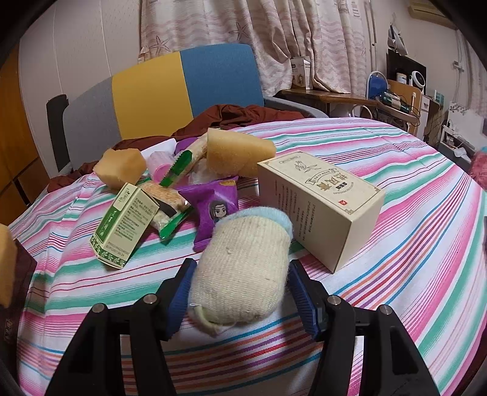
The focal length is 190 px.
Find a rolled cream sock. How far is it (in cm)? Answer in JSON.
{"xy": [243, 268], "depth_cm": 9.0}
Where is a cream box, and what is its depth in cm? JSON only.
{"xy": [323, 207], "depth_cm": 11.0}
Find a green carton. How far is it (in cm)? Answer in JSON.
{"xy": [125, 225], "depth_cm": 13.8}
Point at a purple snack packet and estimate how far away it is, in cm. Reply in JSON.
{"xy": [213, 207], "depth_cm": 14.5}
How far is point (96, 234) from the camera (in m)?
0.132
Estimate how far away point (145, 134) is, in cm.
76.5
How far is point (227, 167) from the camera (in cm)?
16.7
